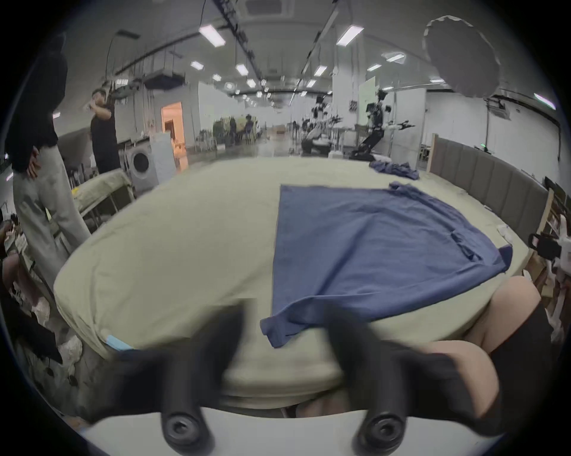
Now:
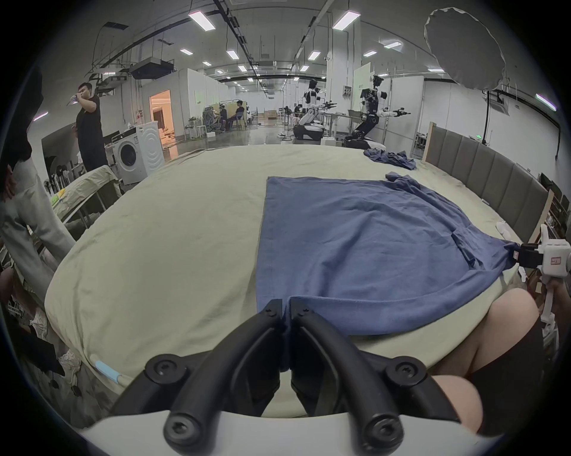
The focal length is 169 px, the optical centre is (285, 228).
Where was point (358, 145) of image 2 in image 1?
[364, 158]
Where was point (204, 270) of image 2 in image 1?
[226, 257]
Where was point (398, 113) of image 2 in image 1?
[402, 126]
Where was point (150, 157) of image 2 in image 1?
[162, 166]
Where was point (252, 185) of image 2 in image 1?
[266, 191]
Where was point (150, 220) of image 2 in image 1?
[171, 217]
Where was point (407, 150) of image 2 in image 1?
[412, 162]
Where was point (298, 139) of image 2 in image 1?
[306, 153]
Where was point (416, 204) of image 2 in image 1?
[417, 208]
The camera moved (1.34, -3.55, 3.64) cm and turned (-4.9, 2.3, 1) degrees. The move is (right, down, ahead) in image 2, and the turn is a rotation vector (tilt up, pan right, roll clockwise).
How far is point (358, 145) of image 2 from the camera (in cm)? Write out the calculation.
In image 1: (364, 158)
Lens distortion: too large to triangulate
Estimated depth ≈ 231.4 cm
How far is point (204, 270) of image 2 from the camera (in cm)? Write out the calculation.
In image 1: (226, 257)
Lens distortion: too large to triangulate
Estimated depth ≈ 23.1 cm
